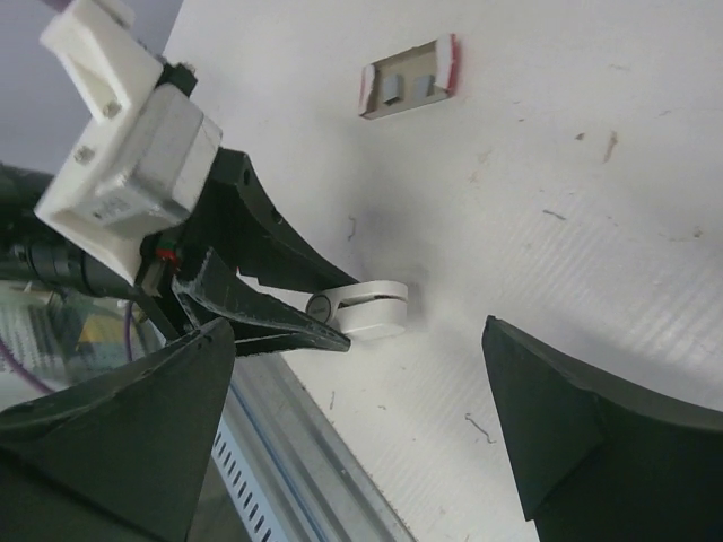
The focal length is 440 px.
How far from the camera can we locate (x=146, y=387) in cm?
8.8

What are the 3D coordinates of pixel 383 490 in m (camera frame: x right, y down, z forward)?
(0.012, 0.133, 0.268)

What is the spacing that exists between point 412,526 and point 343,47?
0.347 m

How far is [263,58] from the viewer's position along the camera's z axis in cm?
43.3

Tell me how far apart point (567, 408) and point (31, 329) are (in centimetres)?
86.4

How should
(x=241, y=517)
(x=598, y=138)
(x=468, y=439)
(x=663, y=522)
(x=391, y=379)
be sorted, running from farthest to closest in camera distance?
(x=241, y=517), (x=391, y=379), (x=468, y=439), (x=598, y=138), (x=663, y=522)

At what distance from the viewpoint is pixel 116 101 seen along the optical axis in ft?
0.443

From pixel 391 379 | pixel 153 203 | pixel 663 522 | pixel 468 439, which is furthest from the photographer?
pixel 391 379

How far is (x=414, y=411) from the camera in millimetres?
263

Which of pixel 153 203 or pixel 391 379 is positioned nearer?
pixel 153 203

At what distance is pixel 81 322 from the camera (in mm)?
767

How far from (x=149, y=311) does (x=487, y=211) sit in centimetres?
18.5

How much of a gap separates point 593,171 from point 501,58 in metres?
0.094

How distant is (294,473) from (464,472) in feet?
0.474

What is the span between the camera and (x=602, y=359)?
202 mm

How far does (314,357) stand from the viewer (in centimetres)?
32.5

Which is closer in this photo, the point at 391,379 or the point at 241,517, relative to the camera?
the point at 391,379

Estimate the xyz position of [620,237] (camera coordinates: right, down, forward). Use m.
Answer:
(0.121, -0.017, 0.204)

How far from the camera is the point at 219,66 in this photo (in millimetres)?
492

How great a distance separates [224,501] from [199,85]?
1.485 feet

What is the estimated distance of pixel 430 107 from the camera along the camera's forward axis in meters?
0.289

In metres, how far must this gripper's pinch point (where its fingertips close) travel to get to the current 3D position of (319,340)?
0.106

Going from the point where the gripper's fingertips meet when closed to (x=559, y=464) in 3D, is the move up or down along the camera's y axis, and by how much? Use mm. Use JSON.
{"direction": "down", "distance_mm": 23}

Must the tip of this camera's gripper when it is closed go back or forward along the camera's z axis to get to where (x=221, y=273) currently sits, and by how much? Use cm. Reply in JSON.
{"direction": "forward", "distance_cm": 4.6}

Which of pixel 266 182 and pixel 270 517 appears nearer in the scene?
pixel 270 517

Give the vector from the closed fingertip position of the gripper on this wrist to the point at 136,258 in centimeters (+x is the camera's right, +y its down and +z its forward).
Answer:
(-9.0, -2.4, 2.6)

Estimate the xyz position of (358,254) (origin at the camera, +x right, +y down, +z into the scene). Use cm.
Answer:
(-0.3, -1.4, 31.1)
